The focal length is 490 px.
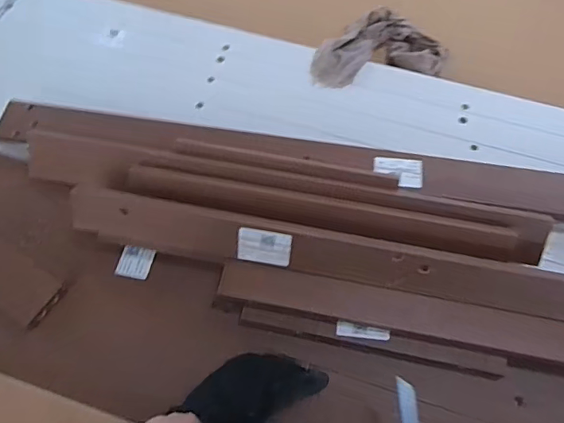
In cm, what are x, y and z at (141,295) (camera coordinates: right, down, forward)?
(-17.5, 10.5, 61.6)

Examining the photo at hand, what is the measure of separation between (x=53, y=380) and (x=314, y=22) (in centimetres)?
128.7

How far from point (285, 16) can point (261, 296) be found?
114.3cm

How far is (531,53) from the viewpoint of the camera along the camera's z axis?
1508 mm

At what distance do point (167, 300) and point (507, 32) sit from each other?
4.611 feet

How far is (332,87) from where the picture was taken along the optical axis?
73.2 cm

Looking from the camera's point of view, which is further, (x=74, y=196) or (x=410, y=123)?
(x=410, y=123)

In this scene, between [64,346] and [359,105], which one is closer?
[64,346]

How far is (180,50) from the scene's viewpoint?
77.1 centimetres

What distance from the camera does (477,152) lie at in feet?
2.234

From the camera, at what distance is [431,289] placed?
0.544 m

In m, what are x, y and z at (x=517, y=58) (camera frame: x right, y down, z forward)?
(0.745, -0.484, 1.535)

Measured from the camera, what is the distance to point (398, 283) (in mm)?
552

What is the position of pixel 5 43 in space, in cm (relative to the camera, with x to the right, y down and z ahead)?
(-46.8, -28.5, 84.3)

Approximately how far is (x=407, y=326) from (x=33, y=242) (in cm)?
47.1

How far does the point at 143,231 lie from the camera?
1.973ft

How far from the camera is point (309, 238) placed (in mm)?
564

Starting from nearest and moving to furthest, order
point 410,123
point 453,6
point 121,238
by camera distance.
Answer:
point 121,238 < point 410,123 < point 453,6

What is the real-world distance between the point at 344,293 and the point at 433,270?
0.340 feet

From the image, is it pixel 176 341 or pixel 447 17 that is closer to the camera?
pixel 176 341

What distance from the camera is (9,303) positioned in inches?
23.58

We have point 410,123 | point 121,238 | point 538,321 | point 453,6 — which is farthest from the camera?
point 453,6

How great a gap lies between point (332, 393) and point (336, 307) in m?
0.097
